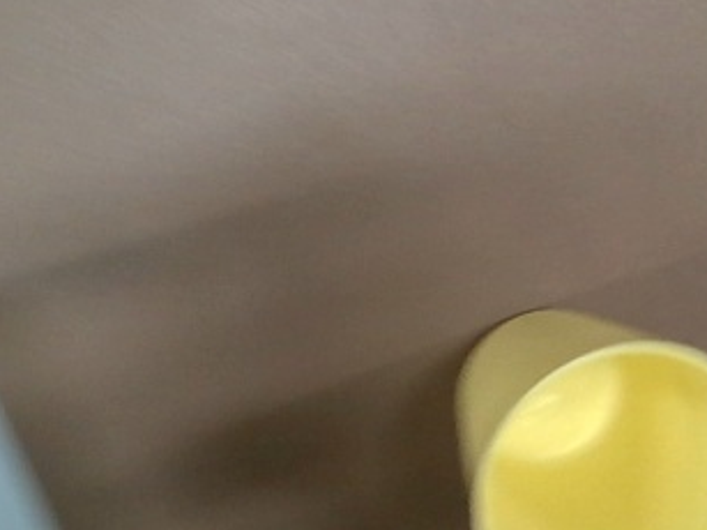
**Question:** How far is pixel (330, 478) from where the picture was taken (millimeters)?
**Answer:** 297

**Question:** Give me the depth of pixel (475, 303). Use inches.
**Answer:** 11.3

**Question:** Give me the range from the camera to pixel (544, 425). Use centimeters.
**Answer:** 29.1

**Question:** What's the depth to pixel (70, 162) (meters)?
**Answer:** 0.273

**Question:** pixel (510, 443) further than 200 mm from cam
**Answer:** yes

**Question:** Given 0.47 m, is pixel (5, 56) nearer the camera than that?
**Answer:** yes

